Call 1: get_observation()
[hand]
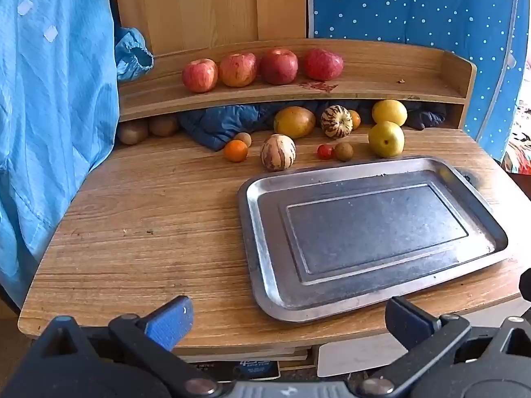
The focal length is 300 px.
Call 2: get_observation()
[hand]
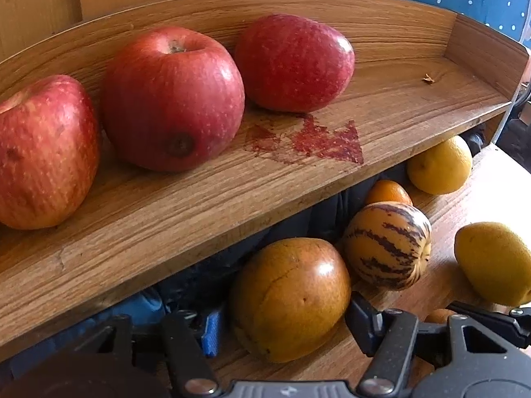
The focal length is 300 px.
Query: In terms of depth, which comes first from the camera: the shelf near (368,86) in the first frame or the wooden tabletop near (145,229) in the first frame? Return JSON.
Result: {"answer": "wooden tabletop"}
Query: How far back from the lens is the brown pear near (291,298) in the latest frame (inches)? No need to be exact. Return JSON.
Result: {"answer_in": 5}
